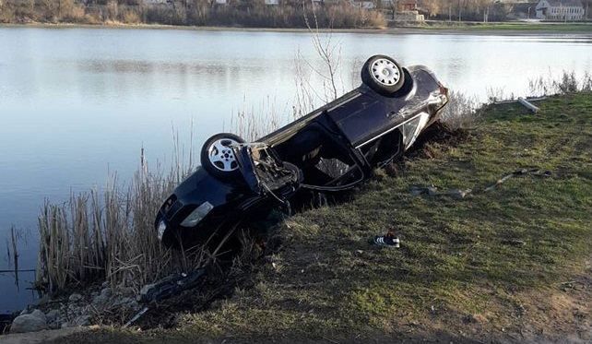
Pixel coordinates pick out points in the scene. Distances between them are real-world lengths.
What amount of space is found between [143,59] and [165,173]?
1645cm

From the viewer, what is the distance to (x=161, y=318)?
5066 mm

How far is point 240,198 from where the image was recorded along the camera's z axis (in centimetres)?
636

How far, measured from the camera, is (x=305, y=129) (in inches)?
291

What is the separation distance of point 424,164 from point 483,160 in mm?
754

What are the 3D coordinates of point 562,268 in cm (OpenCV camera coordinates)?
(198, 72, 526)

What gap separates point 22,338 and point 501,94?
14356 millimetres

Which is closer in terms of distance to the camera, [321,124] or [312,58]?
[321,124]

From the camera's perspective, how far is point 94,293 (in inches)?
276

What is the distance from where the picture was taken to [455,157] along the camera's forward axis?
28.3ft

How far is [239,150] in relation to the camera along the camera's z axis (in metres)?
6.45

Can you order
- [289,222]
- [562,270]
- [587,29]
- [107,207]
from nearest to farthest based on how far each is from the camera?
[562,270] < [289,222] < [107,207] < [587,29]

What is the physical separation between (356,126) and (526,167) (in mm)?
2161

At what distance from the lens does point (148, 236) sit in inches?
285

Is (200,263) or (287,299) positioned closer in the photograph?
(287,299)

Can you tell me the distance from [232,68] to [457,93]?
10246mm

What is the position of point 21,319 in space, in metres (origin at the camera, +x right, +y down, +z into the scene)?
(-2.35, 1.26, 6.04)

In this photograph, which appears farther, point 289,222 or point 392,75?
point 392,75

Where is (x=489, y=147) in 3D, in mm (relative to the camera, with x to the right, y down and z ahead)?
(2505, -323, 9164)

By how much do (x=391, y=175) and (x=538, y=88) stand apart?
11.5 meters

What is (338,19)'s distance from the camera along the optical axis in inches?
1777

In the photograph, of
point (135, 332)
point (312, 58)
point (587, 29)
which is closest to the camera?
point (135, 332)

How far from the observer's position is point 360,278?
16.7ft
